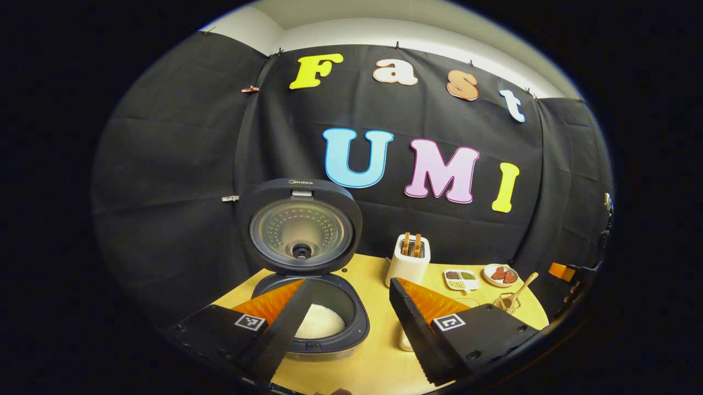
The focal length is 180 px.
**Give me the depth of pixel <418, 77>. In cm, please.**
Pixel <418, 77> has a depth from the camera of 64.4 centimetres.

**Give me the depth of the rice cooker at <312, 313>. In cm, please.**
The rice cooker at <312, 313> has a depth from the camera of 34.1 centimetres.

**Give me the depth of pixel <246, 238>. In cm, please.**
Pixel <246, 238> has a depth from the camera of 29.7 centimetres.

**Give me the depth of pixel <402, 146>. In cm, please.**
Pixel <402, 146> has a depth from the camera of 74.7 centimetres.

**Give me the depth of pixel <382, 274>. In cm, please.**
Pixel <382, 274> has a depth from the camera of 64.1 centimetres.

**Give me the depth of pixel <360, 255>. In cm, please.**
Pixel <360, 255> has a depth from the camera of 78.6 centimetres.

